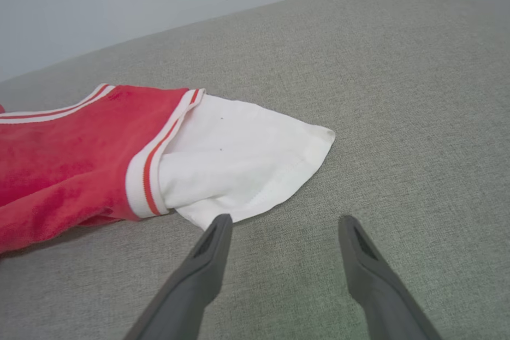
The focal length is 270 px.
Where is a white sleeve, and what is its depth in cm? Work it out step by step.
Position in the image: (244, 154)
Edges: (167, 146), (298, 189)
Span in pixels = sqrt((298 - 167)^2 + (189 - 146)^2) = 138 px
Real span ≈ 10.1 cm
Distance from the camera = focal length * real span / span in pixels = 270 * 10.1 / 138 = 19.8 cm
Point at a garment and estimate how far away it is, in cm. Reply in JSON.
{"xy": [94, 162], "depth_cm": 19.3}
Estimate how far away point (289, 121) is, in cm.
20.0
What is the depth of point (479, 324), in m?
0.130
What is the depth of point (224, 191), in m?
0.172
